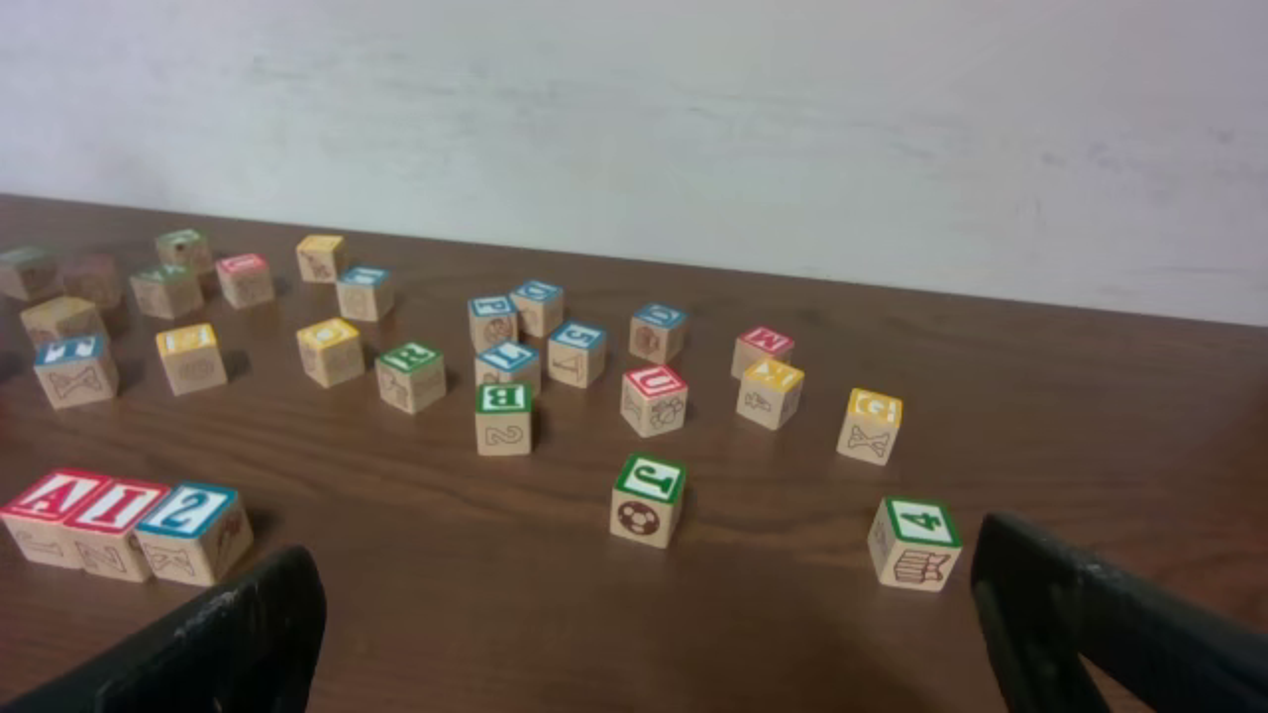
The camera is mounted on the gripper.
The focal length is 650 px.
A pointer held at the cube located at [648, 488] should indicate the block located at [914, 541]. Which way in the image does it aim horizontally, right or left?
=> right
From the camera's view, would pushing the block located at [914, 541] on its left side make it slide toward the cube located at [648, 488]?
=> no
